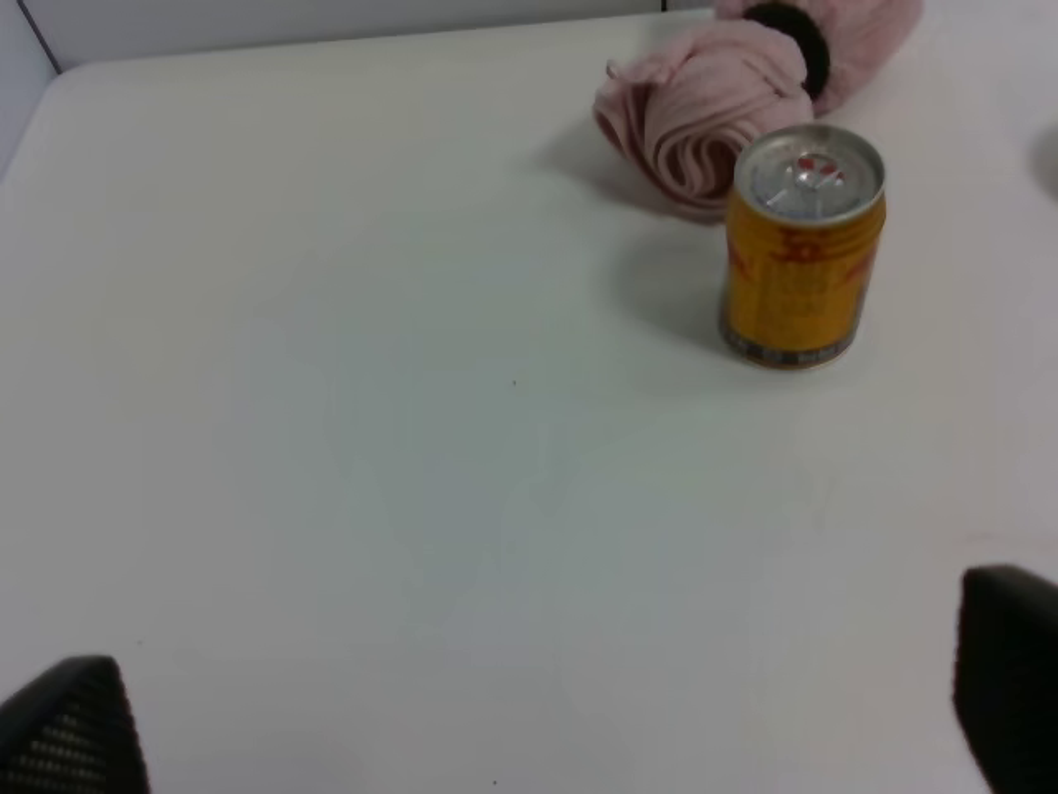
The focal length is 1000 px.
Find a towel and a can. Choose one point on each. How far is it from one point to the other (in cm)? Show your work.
Towel: at (705, 105), depth ≈ 46.8 cm
Can: at (800, 247), depth ≈ 39.7 cm
Difference across the image ≈ 8.1 cm
Depth difference = 46.8 - 39.7 = 7.1 cm
Straight-line distance = sqrt(difference across the image^2 + depth difference^2) = sqrt(8.1^2 + 7.1^2) = 10.8 cm
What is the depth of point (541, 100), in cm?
60.3
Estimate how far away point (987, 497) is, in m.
0.410
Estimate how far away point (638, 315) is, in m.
0.487
